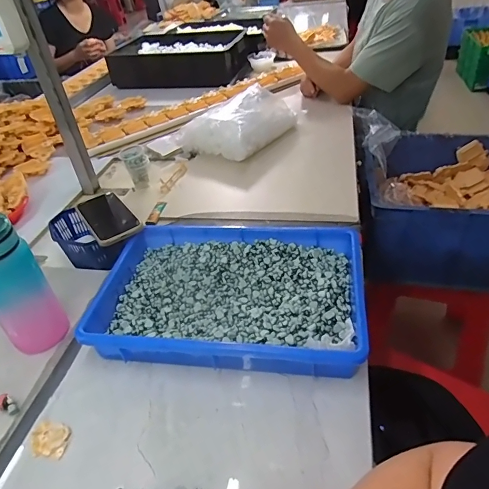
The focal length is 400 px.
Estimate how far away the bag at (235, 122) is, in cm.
108.0
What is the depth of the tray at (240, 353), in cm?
60.0
